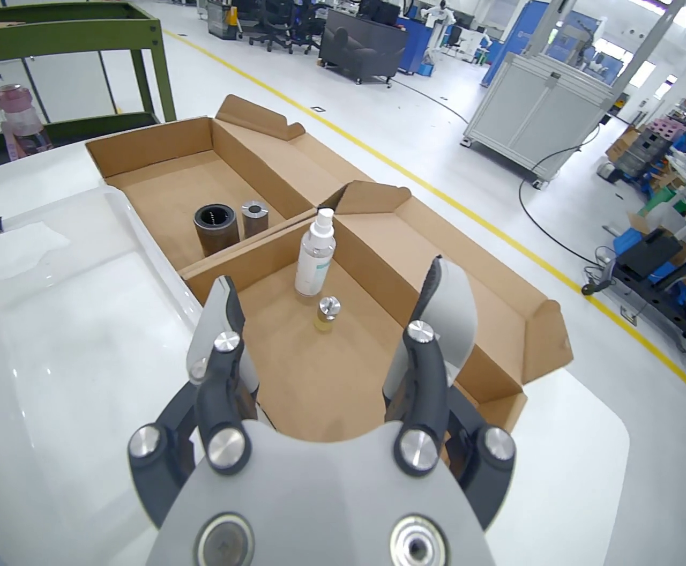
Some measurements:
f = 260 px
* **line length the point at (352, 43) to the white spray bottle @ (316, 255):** 3.8 m
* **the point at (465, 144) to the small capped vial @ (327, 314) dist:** 3.0 m
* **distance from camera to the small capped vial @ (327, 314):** 0.3 m
